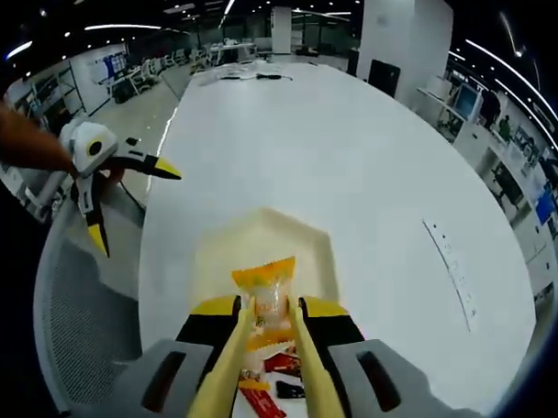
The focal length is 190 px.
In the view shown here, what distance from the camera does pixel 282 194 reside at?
37.8cm

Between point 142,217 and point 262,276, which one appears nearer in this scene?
point 262,276

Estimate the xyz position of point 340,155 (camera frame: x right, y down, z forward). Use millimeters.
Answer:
(159, -137, 467)

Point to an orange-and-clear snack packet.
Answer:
[267,294]

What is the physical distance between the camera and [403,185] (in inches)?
16.27

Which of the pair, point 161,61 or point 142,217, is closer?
point 142,217

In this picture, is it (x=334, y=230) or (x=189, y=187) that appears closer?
(x=334, y=230)

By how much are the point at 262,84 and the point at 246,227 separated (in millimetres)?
853

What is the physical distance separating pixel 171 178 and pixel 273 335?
26.8 cm

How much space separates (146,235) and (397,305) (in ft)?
1.530

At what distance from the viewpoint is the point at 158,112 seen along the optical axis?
2.745 metres

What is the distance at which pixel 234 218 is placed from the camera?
340 millimetres

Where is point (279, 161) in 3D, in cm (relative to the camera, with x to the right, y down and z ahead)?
(0.1, -10.9, 44.0)

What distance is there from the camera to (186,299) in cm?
24.6

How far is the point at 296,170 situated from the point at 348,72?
11.491ft

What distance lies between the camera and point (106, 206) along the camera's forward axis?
0.272 meters

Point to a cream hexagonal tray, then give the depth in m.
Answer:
(256, 227), 0.315 m

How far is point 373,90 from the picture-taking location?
951 millimetres

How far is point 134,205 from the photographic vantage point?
0.336m
